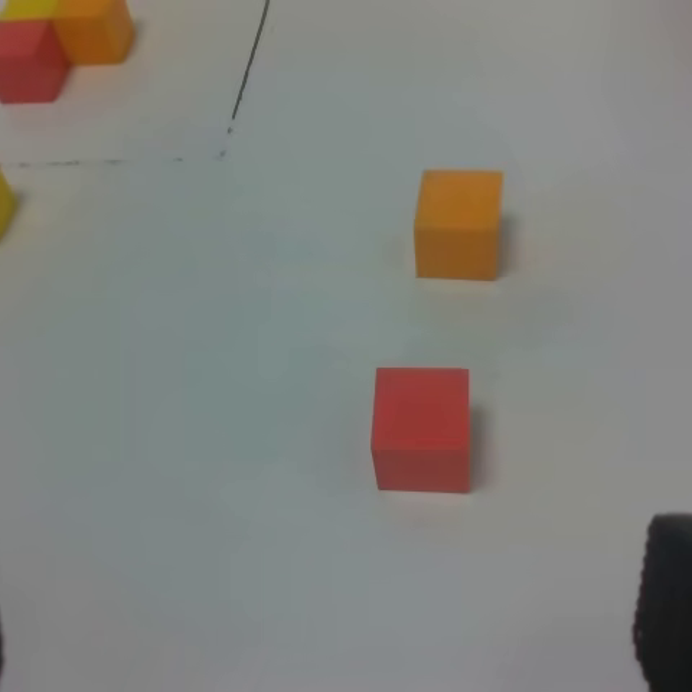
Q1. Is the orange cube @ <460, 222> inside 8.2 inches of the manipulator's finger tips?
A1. no

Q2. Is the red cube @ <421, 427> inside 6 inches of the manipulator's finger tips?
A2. no

